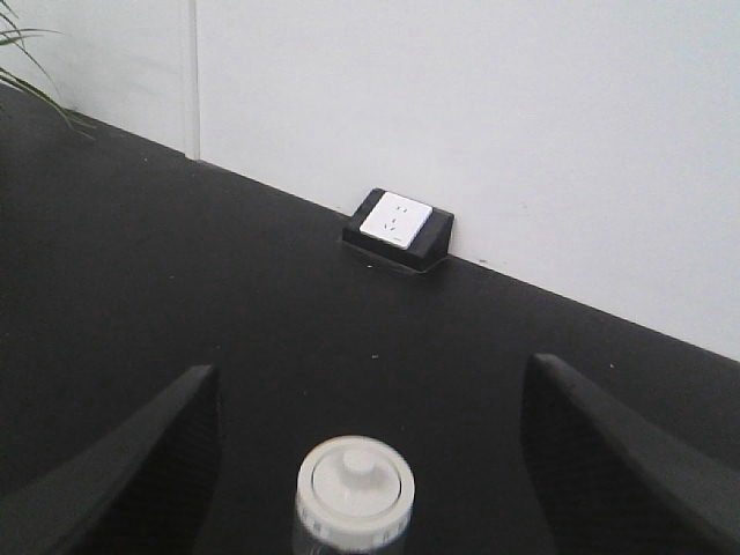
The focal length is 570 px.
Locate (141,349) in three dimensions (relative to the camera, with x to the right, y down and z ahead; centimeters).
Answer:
(-24.2, 10.0, 61.4)

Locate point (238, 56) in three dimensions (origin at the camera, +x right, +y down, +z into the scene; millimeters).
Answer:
(-229, -353, 1016)

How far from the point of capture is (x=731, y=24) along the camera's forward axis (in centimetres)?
61.4

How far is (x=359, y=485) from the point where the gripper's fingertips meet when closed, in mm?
297

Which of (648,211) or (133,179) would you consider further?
(133,179)

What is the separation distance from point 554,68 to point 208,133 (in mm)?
678

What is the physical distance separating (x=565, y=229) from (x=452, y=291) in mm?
178

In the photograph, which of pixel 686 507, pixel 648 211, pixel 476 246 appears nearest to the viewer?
pixel 686 507

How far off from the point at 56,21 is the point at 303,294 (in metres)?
0.973

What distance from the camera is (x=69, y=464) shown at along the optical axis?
3.15 inches

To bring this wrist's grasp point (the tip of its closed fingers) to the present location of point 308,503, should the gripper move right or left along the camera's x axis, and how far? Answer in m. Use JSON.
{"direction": "left", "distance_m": 0.040}

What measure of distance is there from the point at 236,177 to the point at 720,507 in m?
1.086

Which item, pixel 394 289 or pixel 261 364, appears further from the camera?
pixel 394 289

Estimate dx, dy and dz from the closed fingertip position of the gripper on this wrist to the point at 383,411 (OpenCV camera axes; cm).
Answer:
(1.5, 12.5, 45.3)

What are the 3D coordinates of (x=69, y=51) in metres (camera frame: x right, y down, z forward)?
(-0.661, -0.454, 1.280)

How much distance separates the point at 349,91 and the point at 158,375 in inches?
21.10

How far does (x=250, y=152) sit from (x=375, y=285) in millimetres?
440

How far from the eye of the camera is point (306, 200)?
3.391 feet

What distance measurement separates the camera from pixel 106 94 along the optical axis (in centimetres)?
126.0

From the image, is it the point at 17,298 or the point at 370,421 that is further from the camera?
the point at 17,298

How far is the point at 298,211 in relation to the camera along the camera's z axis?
0.987 m

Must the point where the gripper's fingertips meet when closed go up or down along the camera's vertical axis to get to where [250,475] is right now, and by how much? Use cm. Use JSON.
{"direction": "down", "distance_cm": 15.6}

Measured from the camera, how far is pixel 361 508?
1.237 ft

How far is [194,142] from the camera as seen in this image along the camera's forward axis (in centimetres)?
115.3

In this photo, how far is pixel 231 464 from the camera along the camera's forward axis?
49.4cm

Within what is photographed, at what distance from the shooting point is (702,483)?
0.242 ft

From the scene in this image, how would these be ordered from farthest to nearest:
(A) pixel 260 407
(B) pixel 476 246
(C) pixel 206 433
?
(B) pixel 476 246
(A) pixel 260 407
(C) pixel 206 433
